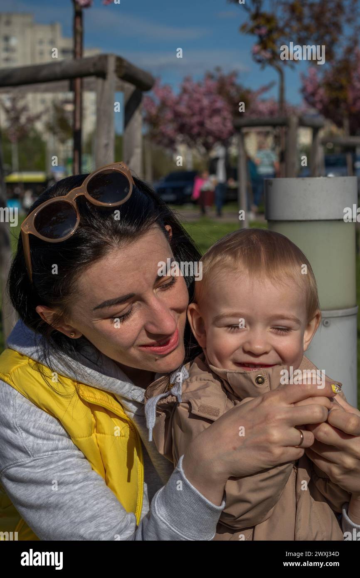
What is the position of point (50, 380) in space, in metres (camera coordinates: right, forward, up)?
(-0.35, 1.79, -0.25)

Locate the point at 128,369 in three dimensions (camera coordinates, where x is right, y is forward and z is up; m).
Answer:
(-0.15, 1.99, -0.24)

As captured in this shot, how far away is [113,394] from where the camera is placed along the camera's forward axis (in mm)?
1872

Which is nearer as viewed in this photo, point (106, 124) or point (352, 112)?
point (106, 124)

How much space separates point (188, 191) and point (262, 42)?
705 inches

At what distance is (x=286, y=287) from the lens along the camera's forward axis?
6.04 feet

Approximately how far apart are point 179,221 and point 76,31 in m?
3.13

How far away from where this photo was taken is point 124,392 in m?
1.85

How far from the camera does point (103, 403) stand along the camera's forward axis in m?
1.83

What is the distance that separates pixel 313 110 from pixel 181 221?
91.6 ft

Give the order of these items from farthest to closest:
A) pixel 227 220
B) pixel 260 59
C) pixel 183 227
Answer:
pixel 227 220 > pixel 260 59 > pixel 183 227

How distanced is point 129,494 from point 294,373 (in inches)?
22.6

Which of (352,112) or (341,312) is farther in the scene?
(352,112)

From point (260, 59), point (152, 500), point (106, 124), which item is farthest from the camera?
point (260, 59)

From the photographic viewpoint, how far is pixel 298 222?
7.41 feet

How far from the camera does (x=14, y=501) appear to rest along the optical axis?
5.71 ft

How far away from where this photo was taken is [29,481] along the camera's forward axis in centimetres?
169

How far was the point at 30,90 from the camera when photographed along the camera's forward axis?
4812 millimetres

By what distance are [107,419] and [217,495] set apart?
0.42 metres

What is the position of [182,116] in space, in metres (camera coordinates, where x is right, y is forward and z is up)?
(0.14, 34.72, 9.04)

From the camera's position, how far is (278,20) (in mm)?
9688

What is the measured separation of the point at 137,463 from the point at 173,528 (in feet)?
1.14
